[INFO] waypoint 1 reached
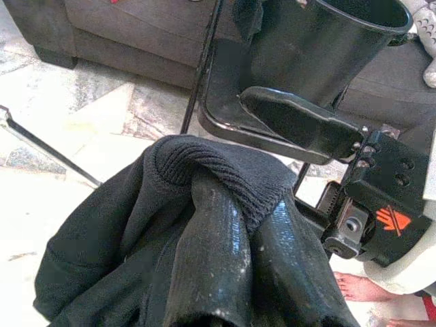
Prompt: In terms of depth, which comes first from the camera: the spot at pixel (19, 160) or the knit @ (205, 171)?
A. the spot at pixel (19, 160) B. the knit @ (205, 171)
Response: B

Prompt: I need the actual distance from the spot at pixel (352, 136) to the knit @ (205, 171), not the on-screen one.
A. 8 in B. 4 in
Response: B

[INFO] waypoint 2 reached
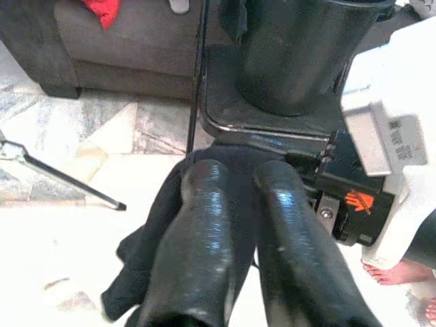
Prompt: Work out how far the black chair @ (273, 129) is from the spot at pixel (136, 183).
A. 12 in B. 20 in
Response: B

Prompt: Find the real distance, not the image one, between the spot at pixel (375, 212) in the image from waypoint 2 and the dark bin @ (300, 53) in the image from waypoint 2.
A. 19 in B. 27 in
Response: A

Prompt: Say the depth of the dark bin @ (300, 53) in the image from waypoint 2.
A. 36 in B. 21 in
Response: B

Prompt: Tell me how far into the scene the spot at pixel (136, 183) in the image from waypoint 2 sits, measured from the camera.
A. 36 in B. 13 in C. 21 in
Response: A

